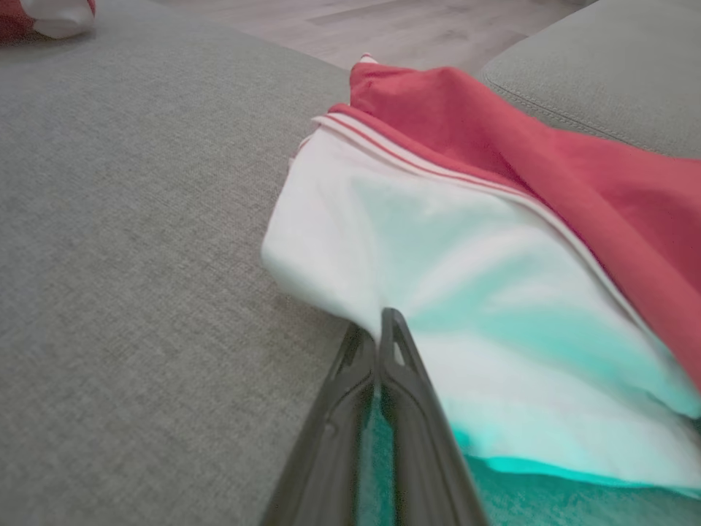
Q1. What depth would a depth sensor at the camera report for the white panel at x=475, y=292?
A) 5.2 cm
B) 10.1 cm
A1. B

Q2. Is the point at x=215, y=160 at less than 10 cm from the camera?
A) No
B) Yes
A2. A

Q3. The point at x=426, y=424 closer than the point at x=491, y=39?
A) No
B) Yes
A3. B

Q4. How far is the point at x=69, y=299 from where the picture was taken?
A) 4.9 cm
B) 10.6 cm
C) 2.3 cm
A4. B

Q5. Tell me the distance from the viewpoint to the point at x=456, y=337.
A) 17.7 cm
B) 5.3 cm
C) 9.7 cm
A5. C

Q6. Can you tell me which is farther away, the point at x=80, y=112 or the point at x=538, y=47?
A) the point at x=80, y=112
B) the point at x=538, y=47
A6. B

